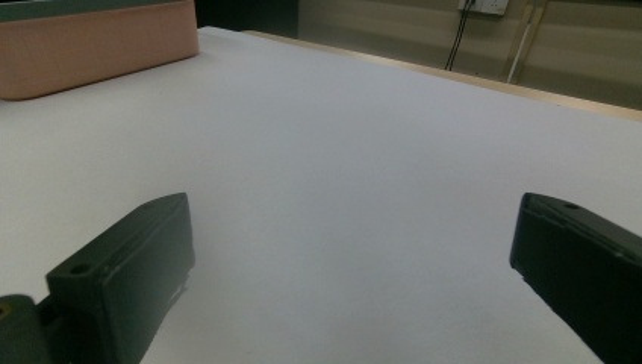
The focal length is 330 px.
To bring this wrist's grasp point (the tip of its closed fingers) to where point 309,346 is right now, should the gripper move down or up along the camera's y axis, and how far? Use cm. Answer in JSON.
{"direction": "down", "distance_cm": 6.6}

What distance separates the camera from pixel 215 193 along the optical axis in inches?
9.02

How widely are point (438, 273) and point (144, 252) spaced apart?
0.496ft

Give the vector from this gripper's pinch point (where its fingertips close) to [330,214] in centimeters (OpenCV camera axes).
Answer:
(-0.2, 1.5, 10.1)

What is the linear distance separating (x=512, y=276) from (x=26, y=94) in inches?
18.21

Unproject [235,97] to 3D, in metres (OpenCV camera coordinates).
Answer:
(-0.094, -0.092, 0.365)

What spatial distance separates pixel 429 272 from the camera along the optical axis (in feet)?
0.582

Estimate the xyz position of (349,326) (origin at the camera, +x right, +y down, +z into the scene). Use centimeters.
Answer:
(1.3, 6.7, 15.2)

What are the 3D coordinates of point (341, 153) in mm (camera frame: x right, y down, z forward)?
(17, -22, 274)

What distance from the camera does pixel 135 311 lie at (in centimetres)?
6.7

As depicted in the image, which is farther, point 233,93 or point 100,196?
point 233,93

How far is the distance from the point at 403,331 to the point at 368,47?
5.296ft

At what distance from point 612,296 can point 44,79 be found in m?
0.467

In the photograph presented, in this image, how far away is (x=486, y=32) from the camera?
131.2 centimetres

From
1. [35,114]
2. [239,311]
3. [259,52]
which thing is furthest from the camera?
[259,52]

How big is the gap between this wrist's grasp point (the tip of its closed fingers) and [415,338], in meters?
0.081

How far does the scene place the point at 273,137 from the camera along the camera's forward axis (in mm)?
293

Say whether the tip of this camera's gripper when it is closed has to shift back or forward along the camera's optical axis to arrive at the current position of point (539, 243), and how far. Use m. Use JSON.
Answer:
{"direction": "back", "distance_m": 0.032}

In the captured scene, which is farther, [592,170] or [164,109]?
[164,109]

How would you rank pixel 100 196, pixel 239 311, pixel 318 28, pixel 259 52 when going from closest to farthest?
pixel 239 311 < pixel 100 196 < pixel 259 52 < pixel 318 28

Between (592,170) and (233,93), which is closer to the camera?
(592,170)

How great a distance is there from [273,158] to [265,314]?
13.8 cm

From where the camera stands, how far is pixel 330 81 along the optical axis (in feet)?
1.349

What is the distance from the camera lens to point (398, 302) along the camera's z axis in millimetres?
163

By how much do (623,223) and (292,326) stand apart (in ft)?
0.719

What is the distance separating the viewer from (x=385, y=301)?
16.3 centimetres

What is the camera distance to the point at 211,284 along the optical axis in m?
0.169
